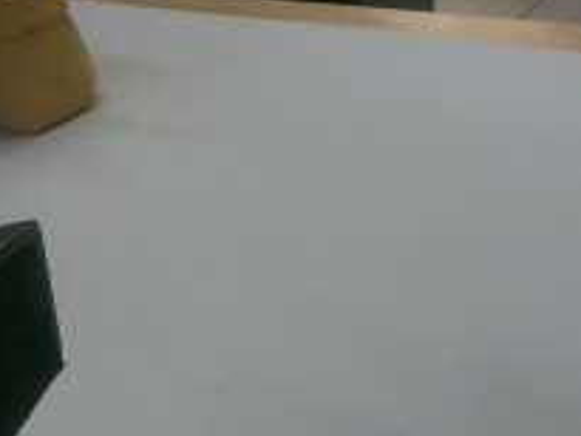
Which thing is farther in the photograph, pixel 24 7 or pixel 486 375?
pixel 24 7

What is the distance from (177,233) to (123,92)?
0.18 m

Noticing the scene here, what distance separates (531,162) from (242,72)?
208 mm

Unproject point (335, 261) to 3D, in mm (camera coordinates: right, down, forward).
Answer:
(18, 18, 244)

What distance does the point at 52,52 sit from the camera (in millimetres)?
364

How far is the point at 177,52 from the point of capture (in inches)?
18.27

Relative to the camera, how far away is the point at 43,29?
0.36 metres

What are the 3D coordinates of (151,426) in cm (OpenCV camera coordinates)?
(-4.4, 6.6, 19.2)

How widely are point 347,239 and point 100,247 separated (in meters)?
0.11

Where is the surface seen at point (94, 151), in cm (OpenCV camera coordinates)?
(-10.9, -3.7, 35.2)

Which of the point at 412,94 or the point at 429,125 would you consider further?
the point at 412,94

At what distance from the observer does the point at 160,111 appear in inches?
15.06

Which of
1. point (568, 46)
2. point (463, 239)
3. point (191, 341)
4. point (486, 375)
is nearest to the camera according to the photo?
point (486, 375)

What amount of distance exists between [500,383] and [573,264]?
0.212ft

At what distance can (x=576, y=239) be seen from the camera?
0.23m

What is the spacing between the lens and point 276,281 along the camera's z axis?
0.786 ft

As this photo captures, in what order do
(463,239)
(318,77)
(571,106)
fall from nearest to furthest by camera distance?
(463,239) < (571,106) < (318,77)

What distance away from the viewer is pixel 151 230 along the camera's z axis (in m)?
0.28

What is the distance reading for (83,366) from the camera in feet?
0.71

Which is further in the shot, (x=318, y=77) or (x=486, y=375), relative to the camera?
(x=318, y=77)

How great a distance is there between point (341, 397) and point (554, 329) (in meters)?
0.07

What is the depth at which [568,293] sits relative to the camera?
0.695ft

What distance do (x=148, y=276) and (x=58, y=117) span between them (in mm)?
173
